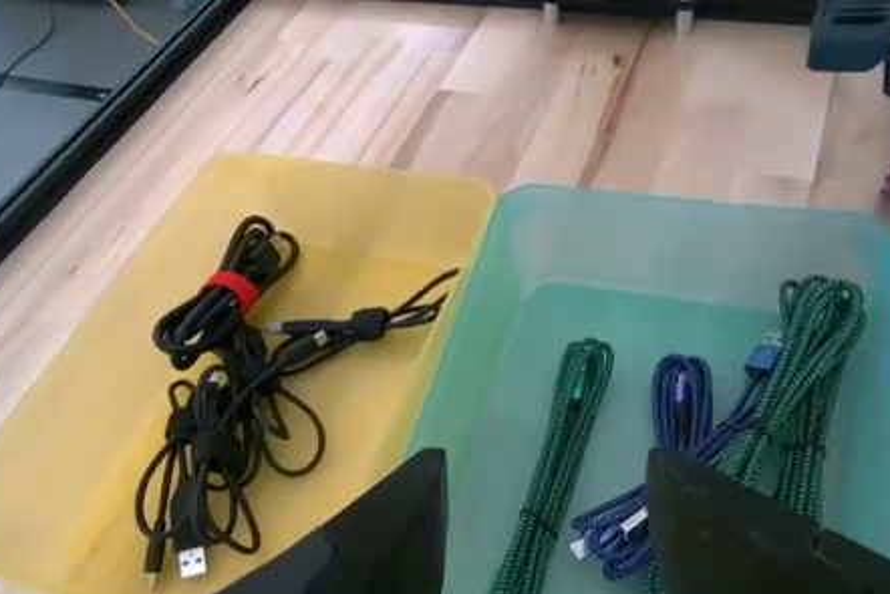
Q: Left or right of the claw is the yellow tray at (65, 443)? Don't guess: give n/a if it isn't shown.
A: Left.
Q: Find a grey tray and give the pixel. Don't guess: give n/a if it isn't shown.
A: n/a
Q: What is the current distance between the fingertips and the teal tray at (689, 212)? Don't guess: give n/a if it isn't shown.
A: 243 mm.
